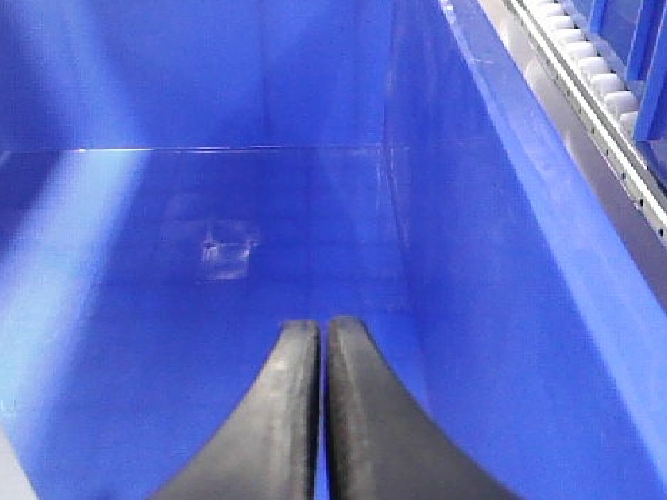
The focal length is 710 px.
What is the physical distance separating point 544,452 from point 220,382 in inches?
8.04

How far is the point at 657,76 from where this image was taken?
0.521m

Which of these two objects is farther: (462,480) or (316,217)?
(316,217)

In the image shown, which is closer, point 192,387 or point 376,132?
point 192,387

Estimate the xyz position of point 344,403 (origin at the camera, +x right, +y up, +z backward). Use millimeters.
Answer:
(1, -19, -92)

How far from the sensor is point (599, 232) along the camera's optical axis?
18.4cm

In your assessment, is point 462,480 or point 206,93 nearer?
point 462,480

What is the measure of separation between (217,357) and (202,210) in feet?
0.446

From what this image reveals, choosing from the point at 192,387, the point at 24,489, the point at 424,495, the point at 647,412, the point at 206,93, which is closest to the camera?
the point at 424,495

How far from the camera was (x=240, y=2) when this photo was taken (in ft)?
1.551

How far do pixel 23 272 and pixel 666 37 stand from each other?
462 mm

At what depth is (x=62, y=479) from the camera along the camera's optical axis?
1.045 ft

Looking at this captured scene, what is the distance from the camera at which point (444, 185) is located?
1.033 feet

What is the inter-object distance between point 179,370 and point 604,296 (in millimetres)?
253

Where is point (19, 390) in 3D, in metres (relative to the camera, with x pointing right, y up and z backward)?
(-0.156, -0.070, -0.357)

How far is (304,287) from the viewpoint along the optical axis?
419 mm

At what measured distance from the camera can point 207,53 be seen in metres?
0.494

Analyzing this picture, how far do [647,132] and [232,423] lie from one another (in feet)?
1.765

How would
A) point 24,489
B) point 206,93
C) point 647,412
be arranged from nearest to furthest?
point 647,412 < point 24,489 < point 206,93

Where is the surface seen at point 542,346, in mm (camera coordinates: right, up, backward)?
(55, -25, -192)

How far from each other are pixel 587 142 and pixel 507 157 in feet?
1.371

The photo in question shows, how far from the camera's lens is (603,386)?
15.3cm

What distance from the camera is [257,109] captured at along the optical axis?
20.58 inches
